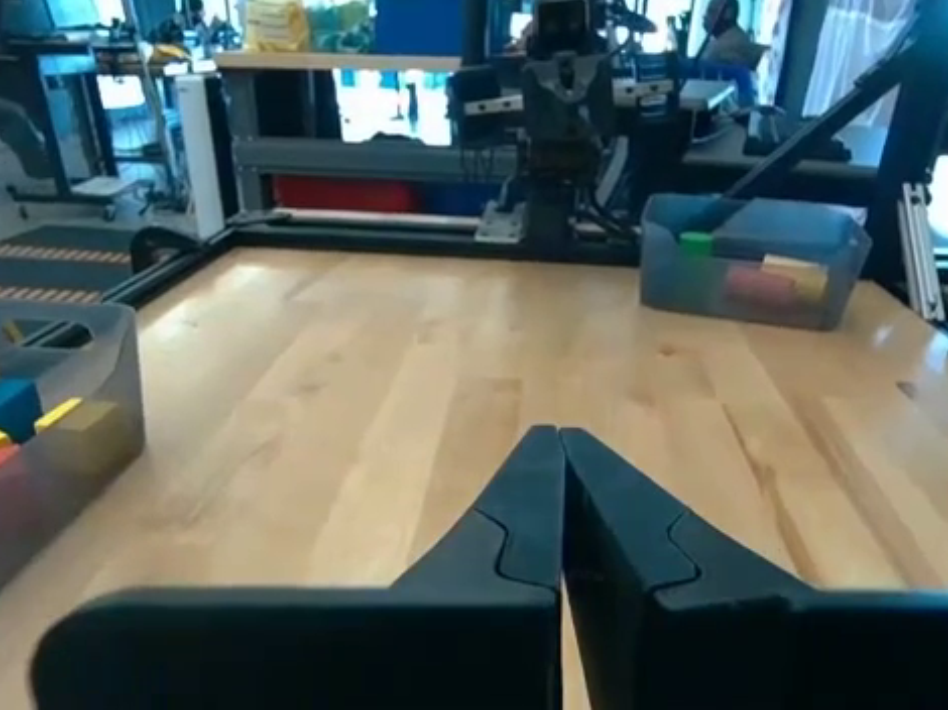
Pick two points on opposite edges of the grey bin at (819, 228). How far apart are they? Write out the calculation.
Actual span ~ 18.7 cm
Edge pixels: (643, 247), (859, 271)
Span in the image = sqrt((859 - 643)**2 + (271 - 247)**2) = 217 px
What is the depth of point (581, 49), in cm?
54.2
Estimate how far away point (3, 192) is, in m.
3.918
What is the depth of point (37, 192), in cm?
382.8
